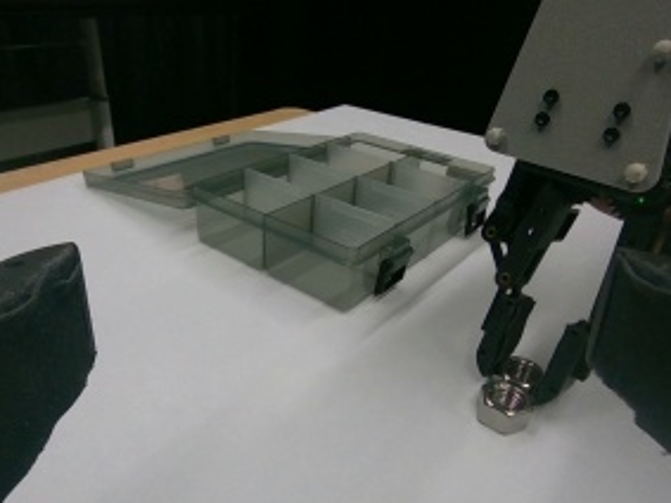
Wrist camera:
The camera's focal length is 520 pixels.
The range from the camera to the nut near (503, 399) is 9 in.
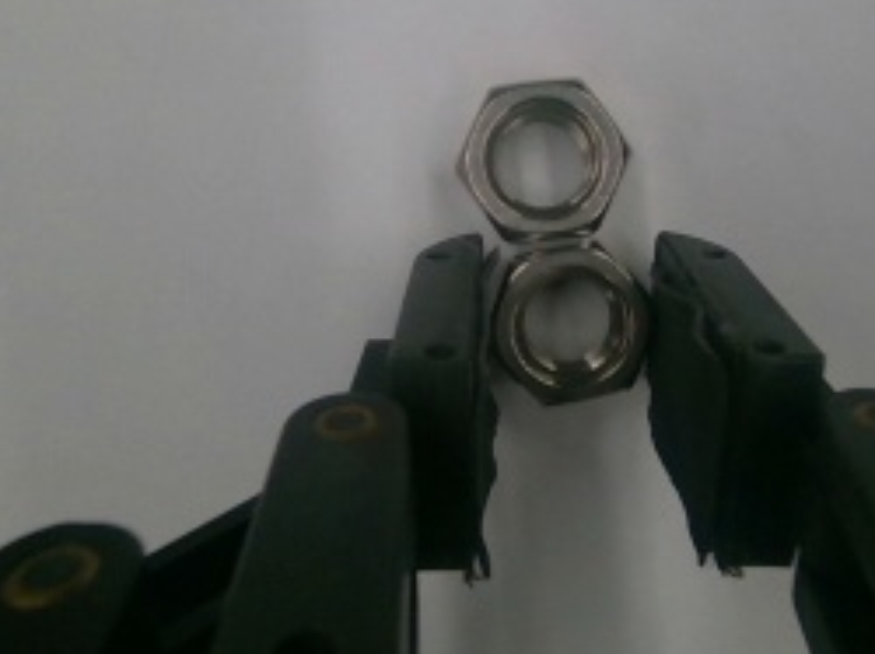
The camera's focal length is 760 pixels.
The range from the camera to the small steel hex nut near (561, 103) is 4 in.
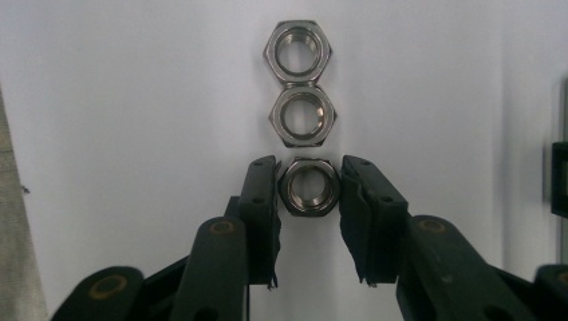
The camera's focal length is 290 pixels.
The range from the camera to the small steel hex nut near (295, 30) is 4 in.
